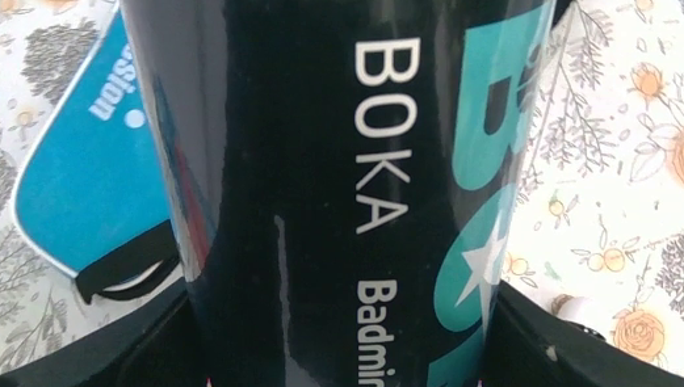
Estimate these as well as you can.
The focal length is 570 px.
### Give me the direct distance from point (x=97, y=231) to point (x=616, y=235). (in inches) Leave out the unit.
11.3

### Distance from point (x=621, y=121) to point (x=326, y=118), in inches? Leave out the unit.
11.6

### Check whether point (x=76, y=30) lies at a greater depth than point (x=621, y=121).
Yes

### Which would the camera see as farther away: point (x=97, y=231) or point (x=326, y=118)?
point (x=97, y=231)

